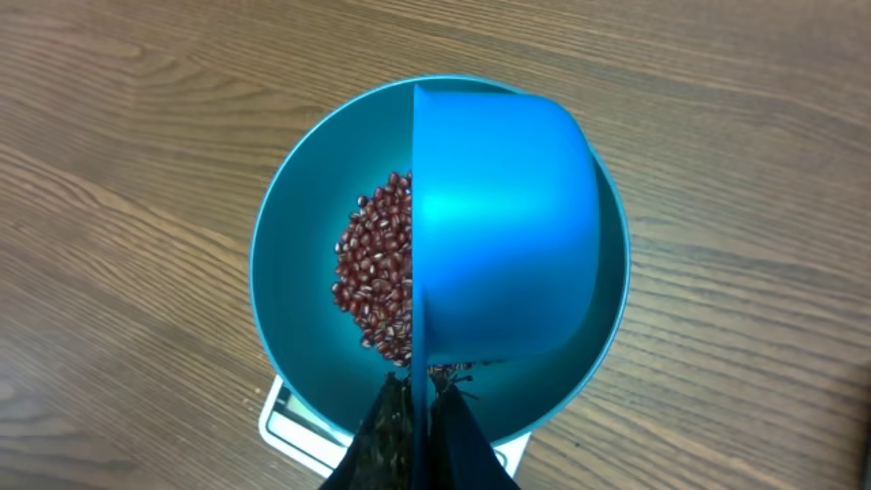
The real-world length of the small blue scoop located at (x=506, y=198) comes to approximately 7.2 centimetres.
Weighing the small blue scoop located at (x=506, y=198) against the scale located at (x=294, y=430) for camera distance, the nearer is the small blue scoop.
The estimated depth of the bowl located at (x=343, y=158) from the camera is 23.6 centimetres.
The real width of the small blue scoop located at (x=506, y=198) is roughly 4.6 centimetres.
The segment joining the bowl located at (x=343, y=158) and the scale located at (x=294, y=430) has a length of 16.9 centimetres.
